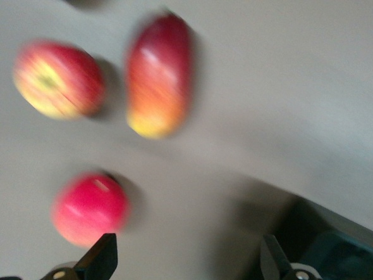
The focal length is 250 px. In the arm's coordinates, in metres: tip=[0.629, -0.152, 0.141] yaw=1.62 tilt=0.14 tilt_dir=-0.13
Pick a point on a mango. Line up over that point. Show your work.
Mango: pixel (158, 75)
Going straight down, the gripper lands at: (198, 178)
Gap right in the picture ≈ -0.030 m
Gap up in the picture ≈ 0.118 m
Picture right, in the arm's axes = (cos(yaw), sin(yaw)) = (cos(1.62), sin(1.62)) = (-0.049, 0.999)
Picture up, in the arm's axes = (-sin(yaw), cos(yaw)) = (-0.999, -0.049)
Move = gap right * picture right + gap up * picture up = -0.030 * (-0.049, 0.999) + 0.118 * (-0.999, -0.049) = (-0.116, -0.036) m
Goal = tip + move = (0.629, -0.152) + (-0.116, -0.036) = (0.513, -0.188) m
Distance to move = sqrt((-0.116)^2 + (-0.036)^2) = 0.121 m
Lined up before moving (within 0.02 m)? 0.121 >= 0.02, so no
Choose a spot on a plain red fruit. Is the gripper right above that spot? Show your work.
Plain red fruit: pixel (90, 209)
Going straight down, the gripper lands at: (198, 178)
Gap right in the picture ≈ -0.110 m
Gap up in the picture ≈ -0.013 m
Picture right, in the arm's axes = (cos(yaw), sin(yaw)) = (cos(1.62), sin(1.62)) = (-0.049, 0.999)
Picture up, in the arm's axes = (-sin(yaw), cos(yaw)) = (-0.999, -0.049)
Move = gap right * picture right + gap up * picture up = -0.110 * (-0.049, 0.999) + (-0.013) * (-0.999, -0.049) = (0.018, -0.109) m
Goal = tip + move = (0.629, -0.152) + (0.018, -0.109) = (0.647, -0.261) m
Distance to move = sqrt(0.018^2 + (-0.109)^2) = 0.110 m
Lined up (within 0.02 m)? 0.110 >= 0.02, so no
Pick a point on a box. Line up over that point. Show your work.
Box: pixel (329, 254)
Going straight down, the gripper lands at: (198, 178)
Gap right in the picture ≈ 0.171 m
Gap up in the picture ≈ -0.108 m
Picture right, in the arm's axes = (cos(yaw), sin(yaw)) = (cos(1.62), sin(1.62)) = (-0.049, 0.999)
Picture up, in the arm's axes = (-sin(yaw), cos(yaw)) = (-0.999, -0.049)
Move = gap right * picture right + gap up * picture up = 0.171 * (-0.049, 0.999) + (-0.108) * (-0.999, -0.049) = (0.100, 0.176) m
Goal = tip + move = (0.629, -0.152) + (0.100, 0.176) = (0.729, 0.024) m
Distance to move = sqrt(0.100^2 + 0.176^2) = 0.202 m
Lined up before moving (within 0.02 m)? 0.202 >= 0.02, so no
